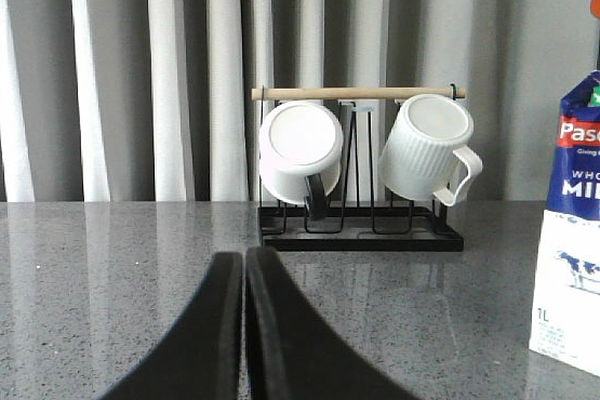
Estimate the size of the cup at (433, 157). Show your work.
Physical size ≈ 11.5 cm
Opposite edges: (416, 199), (456, 102)
Apparent size = √((456 − 416)² + (199 − 102)²) = 105 px
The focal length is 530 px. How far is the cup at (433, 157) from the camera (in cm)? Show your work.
Distance from the camera = focal length × physical size / apparent size = 530 × 11.5 / 105 = 58.0 cm
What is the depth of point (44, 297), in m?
0.480
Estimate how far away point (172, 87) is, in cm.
76.2
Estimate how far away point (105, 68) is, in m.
0.759
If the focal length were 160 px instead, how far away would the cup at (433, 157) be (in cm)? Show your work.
Distance from the camera = focal length × physical size / apparent size = 160 × 11.5 / 105 = 17.5 cm
